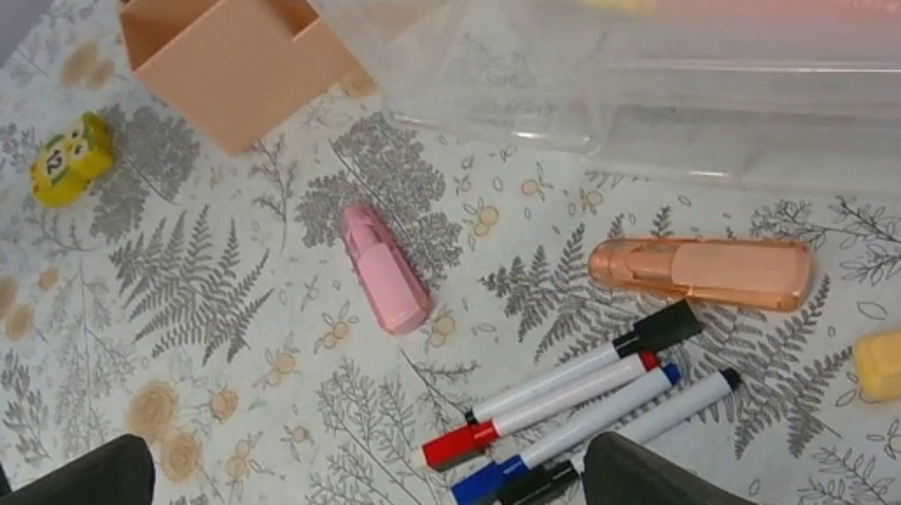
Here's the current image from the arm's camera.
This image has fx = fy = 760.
Depth reading at the pink highlighter near (398, 294)? Measure in mm.
=> 372 mm.
Is the breadth of the orange highlighter near (753, 273) smaller than 60 mm?
=> Yes.
Can you estimate how long the orange highlighter near (753, 273) is? Measure in mm.
=> 84 mm.
Give the depth of the red-capped marker near (469, 439) relative to the camera. Measure in mm.
=> 328 mm.
